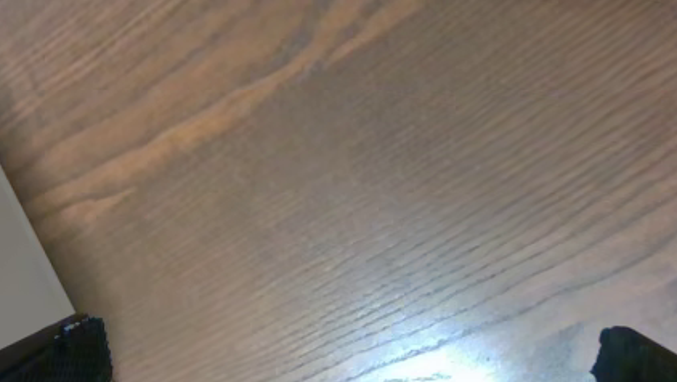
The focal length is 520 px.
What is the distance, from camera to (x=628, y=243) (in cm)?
25.4

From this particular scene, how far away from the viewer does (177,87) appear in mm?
305

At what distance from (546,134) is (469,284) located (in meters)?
0.088

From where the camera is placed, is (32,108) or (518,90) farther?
(32,108)

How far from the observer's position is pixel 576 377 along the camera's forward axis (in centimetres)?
26.7

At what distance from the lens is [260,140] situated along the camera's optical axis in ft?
0.971

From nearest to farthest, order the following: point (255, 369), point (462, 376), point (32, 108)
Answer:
point (462, 376) → point (255, 369) → point (32, 108)

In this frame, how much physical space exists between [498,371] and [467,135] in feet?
0.413

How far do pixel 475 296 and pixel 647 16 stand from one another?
161 mm

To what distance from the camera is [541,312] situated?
0.880 ft

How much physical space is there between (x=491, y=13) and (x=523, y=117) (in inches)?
2.17

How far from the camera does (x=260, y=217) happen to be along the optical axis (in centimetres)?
30.1

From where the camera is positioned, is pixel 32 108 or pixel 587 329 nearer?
pixel 587 329

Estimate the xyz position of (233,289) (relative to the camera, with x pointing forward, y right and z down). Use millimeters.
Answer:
(310, -62, 58)

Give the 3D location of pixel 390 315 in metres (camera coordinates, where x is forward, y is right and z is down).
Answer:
(0.288, 0.029, 0.068)

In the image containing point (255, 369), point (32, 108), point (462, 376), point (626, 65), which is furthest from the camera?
point (32, 108)

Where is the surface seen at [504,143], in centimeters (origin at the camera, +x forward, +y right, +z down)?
(26.4, 8.5, -2.4)

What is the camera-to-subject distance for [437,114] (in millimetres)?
270

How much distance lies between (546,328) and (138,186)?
0.245 meters

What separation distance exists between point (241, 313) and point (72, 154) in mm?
146

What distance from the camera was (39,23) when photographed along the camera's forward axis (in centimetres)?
32.4

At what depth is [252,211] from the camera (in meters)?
0.302

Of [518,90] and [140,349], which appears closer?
[518,90]
